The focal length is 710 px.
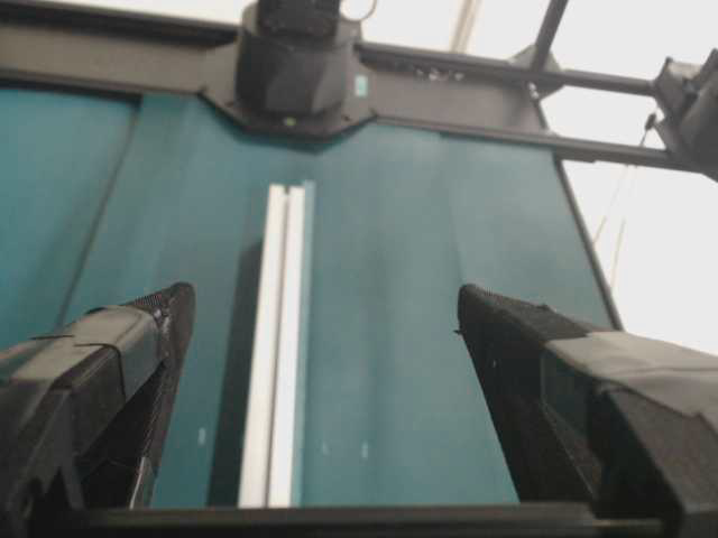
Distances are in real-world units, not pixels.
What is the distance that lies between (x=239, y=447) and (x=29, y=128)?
0.433m

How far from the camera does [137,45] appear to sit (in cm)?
86.2

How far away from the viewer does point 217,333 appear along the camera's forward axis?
57.9 centimetres

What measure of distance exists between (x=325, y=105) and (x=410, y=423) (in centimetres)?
39.8

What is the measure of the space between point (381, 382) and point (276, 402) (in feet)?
0.301

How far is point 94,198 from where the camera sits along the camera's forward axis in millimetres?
676

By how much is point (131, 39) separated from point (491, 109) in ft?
1.494

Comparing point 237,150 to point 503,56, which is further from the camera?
point 503,56

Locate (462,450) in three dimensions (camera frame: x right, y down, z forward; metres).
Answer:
(0.088, 0.140, 0.538)

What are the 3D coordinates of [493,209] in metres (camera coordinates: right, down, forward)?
(0.156, -0.059, 0.758)

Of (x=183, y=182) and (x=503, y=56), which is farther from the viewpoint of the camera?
(x=503, y=56)

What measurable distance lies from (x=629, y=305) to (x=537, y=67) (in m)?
0.416

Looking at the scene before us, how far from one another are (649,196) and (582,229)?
13.5cm

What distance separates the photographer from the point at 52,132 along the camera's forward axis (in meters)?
0.737

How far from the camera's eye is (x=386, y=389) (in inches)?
22.32

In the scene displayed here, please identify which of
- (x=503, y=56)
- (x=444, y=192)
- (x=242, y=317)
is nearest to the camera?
(x=242, y=317)

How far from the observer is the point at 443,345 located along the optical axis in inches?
23.98

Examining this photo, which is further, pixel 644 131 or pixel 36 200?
pixel 644 131

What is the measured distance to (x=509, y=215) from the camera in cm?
75.5

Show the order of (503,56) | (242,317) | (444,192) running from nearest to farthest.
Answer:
1. (242,317)
2. (444,192)
3. (503,56)

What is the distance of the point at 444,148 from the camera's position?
2.698 ft

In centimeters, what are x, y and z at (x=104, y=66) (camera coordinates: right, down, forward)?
(-27.7, -22.7, 81.7)

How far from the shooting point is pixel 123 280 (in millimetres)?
601
